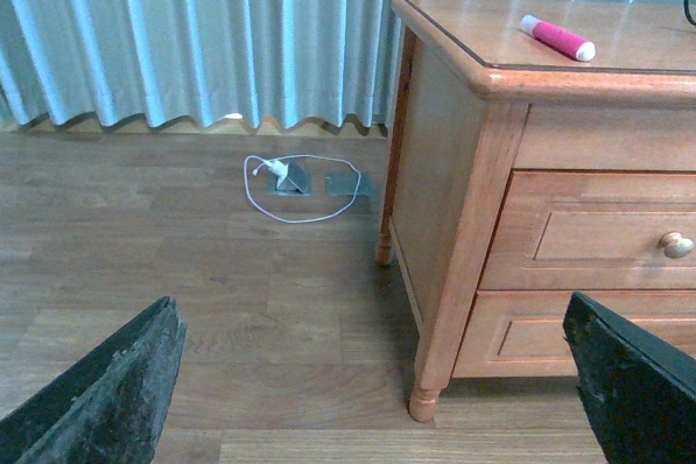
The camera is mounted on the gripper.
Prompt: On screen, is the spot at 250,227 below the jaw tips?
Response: no

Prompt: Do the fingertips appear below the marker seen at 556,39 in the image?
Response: yes

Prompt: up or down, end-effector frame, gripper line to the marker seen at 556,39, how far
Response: 0.004 m up

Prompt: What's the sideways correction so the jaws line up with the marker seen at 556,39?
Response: 0.204 m to the right

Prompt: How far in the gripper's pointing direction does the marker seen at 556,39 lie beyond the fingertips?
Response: 0.368 m

